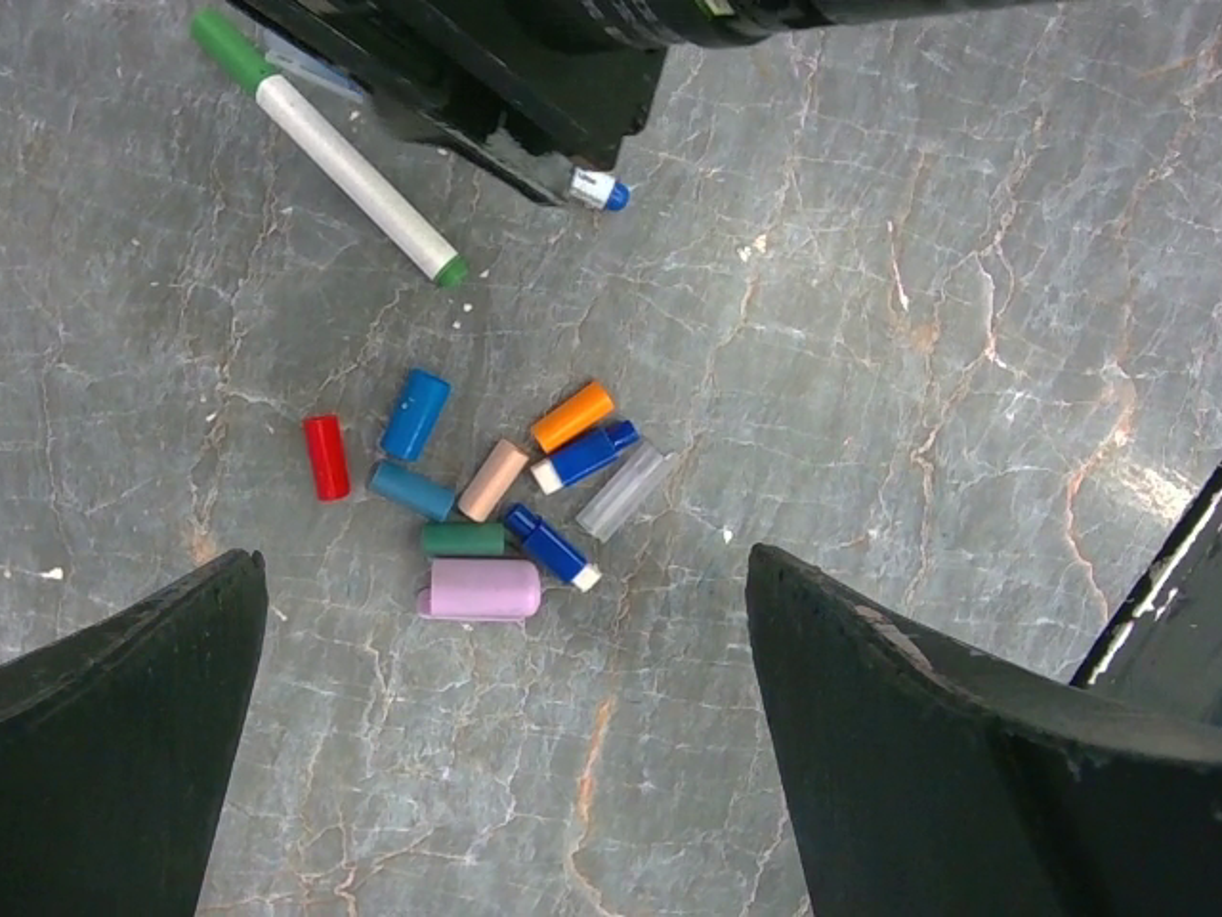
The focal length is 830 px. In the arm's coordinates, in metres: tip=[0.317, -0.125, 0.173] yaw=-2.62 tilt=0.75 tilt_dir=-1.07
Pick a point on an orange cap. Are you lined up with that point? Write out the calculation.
Orange cap: at (587, 405)
Spot straight below the gripper: (500, 456)
Error right in the picture ≈ 0.032 m
Error up in the picture ≈ 0.017 m
Picture right, in the arm's axes = (cos(yaw), sin(yaw)) = (cos(-2.62), sin(-2.62)) = (-0.867, -0.498)
Picture up, in the arm's axes = (-sin(yaw), cos(yaw)) = (0.498, -0.867)
Move = error right × picture right + error up × picture up = 0.032 × (-0.867, -0.498) + 0.017 × (0.498, -0.867) = (-0.019, -0.031) m
New position = tip + move = (0.317, -0.125) + (-0.019, -0.031) = (0.298, -0.156) m
Distance to move = √((-0.019)² + (-0.031)²) = 0.036 m
Lined up (within 0.02 m)? 0.036 ≥ 0.02, so no
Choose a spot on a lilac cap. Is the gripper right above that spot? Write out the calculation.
Lilac cap: at (485, 591)
Spot straight below the gripper: (500, 456)
Error right in the picture ≈ -0.005 m
Error up in the picture ≈ -0.048 m
Picture right, in the arm's axes = (cos(yaw), sin(yaw)) = (cos(-2.62), sin(-2.62)) = (-0.867, -0.498)
Picture up, in the arm's axes = (-sin(yaw), cos(yaw)) = (0.498, -0.867)
Move = error right × picture right + error up × picture up = -0.005 × (-0.867, -0.498) + (-0.048) × (0.498, -0.867) = (-0.020, 0.044) m
New position = tip + move = (0.317, -0.125) + (-0.020, 0.044) = (0.297, -0.081) m
Distance to move = √((-0.020)² + 0.044²) = 0.048 m
Lined up (within 0.02 m)? 0.048 ≥ 0.02, so no
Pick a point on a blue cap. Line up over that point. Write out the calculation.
Blue cap: at (424, 392)
Spot straight below the gripper: (500, 456)
Error right in the picture ≈ -0.027 m
Error up in the picture ≈ 0.024 m
Picture right, in the arm's axes = (cos(yaw), sin(yaw)) = (cos(-2.62), sin(-2.62)) = (-0.867, -0.498)
Picture up, in the arm's axes = (-sin(yaw), cos(yaw)) = (0.498, -0.867)
Move = error right × picture right + error up × picture up = -0.027 × (-0.867, -0.498) + 0.024 × (0.498, -0.867) = (0.035, -0.007) m
New position = tip + move = (0.317, -0.125) + (0.035, -0.007) = (0.352, -0.132) m
Distance to move = √(0.035² + (-0.007)²) = 0.036 m
Lined up already (within 0.02 m)? 0.036 ≥ 0.02, so no
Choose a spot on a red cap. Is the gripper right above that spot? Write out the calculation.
Red cap: at (329, 459)
Spot straight below the gripper: (500, 456)
Error right in the picture ≈ -0.061 m
Error up in the picture ≈ 0.000 m
Picture right, in the arm's axes = (cos(yaw), sin(yaw)) = (cos(-2.62), sin(-2.62)) = (-0.867, -0.498)
Picture up, in the arm's axes = (-sin(yaw), cos(yaw)) = (0.498, -0.867)
Move = error right × picture right + error up × picture up = -0.061 × (-0.867, -0.498) + 0.000 × (0.498, -0.867) = (0.053, 0.030) m
New position = tip + move = (0.317, -0.125) + (0.053, 0.030) = (0.370, -0.095) m
Distance to move = √(0.053² + 0.030²) = 0.061 m
Lined up (within 0.02 m)? 0.061 ≥ 0.02, so no
